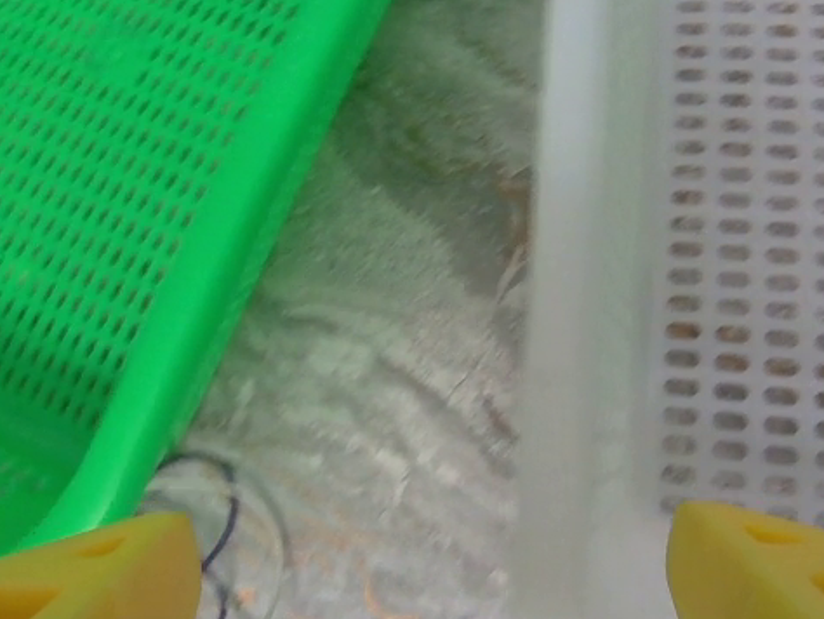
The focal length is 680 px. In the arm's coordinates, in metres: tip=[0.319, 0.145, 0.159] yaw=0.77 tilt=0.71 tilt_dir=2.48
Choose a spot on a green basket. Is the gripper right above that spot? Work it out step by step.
Green basket: pixel (115, 54)
Spot straight below the gripper: (482, 495)
Offset right in the picture: about -0.144 m
Offset up in the picture: about 0.175 m
Picture right, in the arm's axes = (cos(yaw), sin(yaw)) = (cos(0.77), sin(0.77)) = (0.718, 0.696)
Picture up, in the arm's axes = (-sin(yaw), cos(yaw)) = (-0.696, 0.718)
Move = offset right * picture right + offset up * picture up = -0.144 * (0.718, 0.696) + 0.175 * (-0.696, 0.718) = (-0.225, 0.025) m
New position = tip + move = (0.319, 0.145) + (-0.225, 0.025) = (0.094, 0.170) m
Distance to move = sqrt((-0.225)^2 + 0.025^2) = 0.226 m
Lined up (within 0.02 m)? 0.226 >= 0.02, so no
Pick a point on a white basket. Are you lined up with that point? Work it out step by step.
White basket: pixel (757, 282)
Spot straight below the gripper: (482, 495)
Offset right in the picture: about 0.096 m
Offset up in the picture: about 0.067 m
Picture right, in the arm's axes = (cos(yaw), sin(yaw)) = (cos(0.77), sin(0.77)) = (0.718, 0.696)
Picture up, in the arm's axes = (-sin(yaw), cos(yaw)) = (-0.696, 0.718)
Move = offset right * picture right + offset up * picture up = 0.096 * (0.718, 0.696) + 0.067 * (-0.696, 0.718) = (0.022, 0.115) m
New position = tip + move = (0.319, 0.145) + (0.022, 0.115) = (0.341, 0.260) m
Distance to move = sqrt(0.022^2 + 0.115^2) = 0.117 m
Lined up (within 0.02 m)? 0.117 >= 0.02, so no
